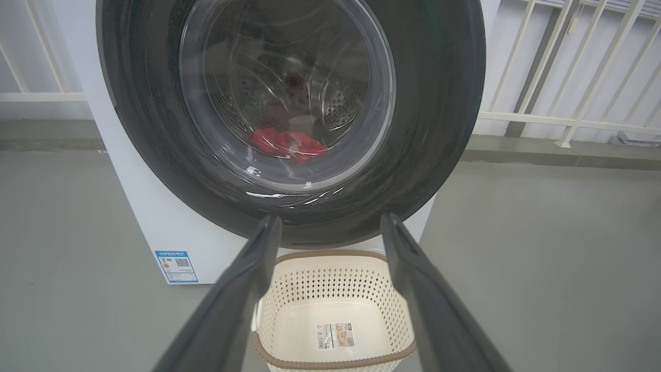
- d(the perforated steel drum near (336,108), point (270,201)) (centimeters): 21.4
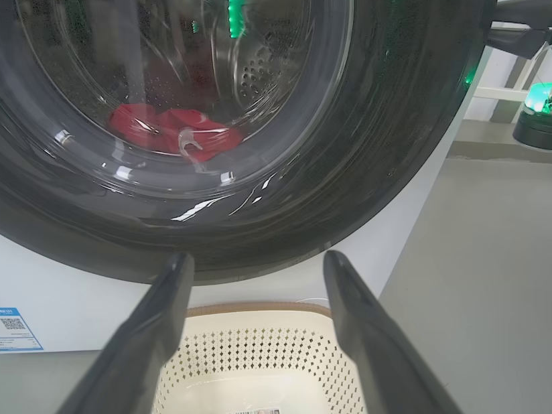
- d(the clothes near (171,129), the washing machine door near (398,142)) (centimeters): 25.8
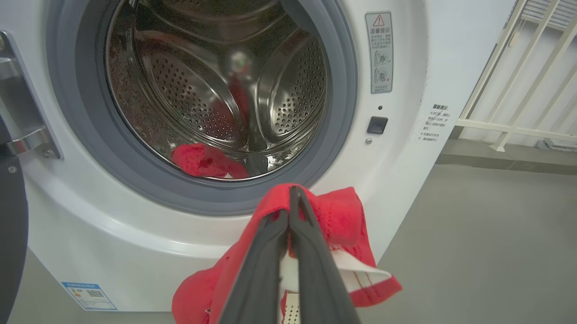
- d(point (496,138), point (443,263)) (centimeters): 122.9
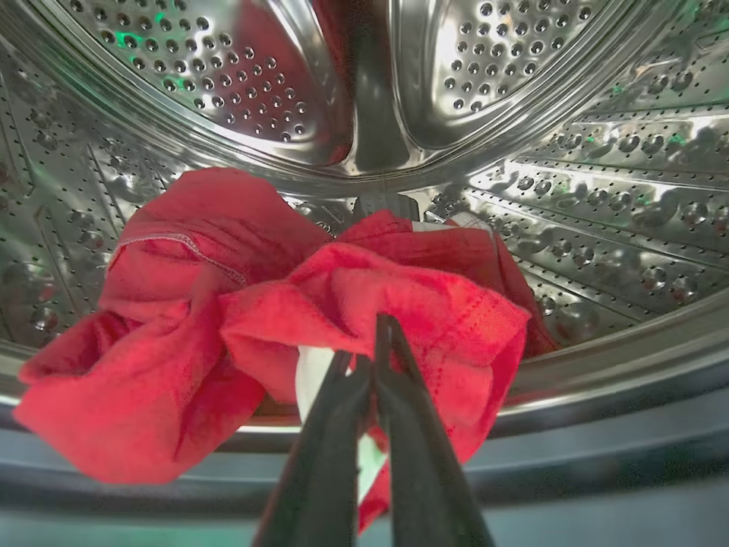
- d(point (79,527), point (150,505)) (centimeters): 2.3
